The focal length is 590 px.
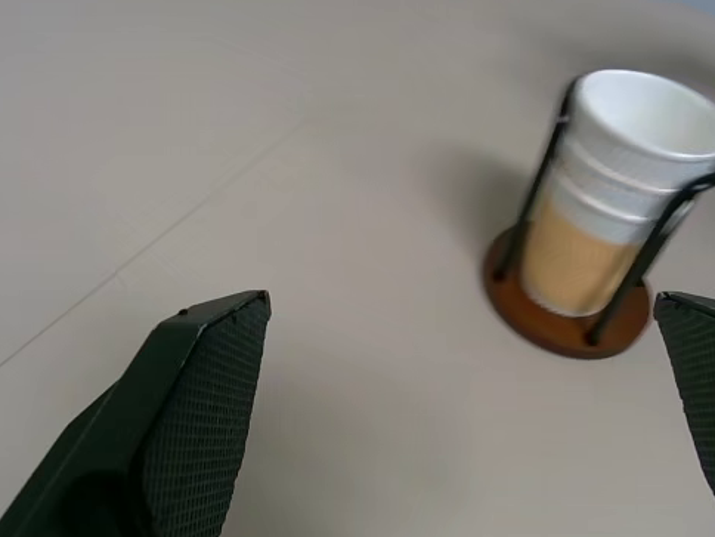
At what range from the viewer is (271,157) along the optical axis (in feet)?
1.417

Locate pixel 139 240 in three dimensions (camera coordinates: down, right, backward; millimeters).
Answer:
(-17, -133, -368)

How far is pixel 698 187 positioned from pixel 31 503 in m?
0.279

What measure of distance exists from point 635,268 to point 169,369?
28.2 cm

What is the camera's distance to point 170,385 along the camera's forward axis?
6.7 cm

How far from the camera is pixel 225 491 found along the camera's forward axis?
8.4 centimetres

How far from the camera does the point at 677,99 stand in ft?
0.910

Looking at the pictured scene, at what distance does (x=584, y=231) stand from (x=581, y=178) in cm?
3.0

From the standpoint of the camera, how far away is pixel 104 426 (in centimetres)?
6.3

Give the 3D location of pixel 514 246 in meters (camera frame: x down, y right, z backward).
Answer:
(-0.013, 0.094, -0.344)

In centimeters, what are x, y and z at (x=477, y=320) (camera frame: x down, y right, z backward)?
(3.1, 7.2, -34.7)

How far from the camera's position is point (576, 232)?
29.6 cm

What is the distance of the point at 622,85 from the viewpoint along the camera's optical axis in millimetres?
279

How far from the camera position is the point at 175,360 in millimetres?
71

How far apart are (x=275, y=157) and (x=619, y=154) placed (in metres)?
0.252

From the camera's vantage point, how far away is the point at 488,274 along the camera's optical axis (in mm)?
361
